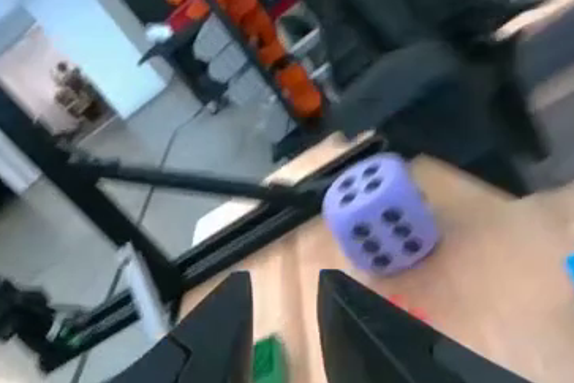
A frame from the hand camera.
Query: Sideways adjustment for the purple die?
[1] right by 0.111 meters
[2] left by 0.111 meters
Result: 1
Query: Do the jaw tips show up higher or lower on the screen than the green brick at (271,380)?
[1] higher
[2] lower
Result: 1
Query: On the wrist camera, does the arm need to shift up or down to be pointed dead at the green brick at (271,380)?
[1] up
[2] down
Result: 2
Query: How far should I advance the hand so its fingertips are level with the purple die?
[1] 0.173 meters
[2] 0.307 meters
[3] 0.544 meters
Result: 2
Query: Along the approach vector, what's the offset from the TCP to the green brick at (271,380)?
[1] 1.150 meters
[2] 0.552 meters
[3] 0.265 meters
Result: 3
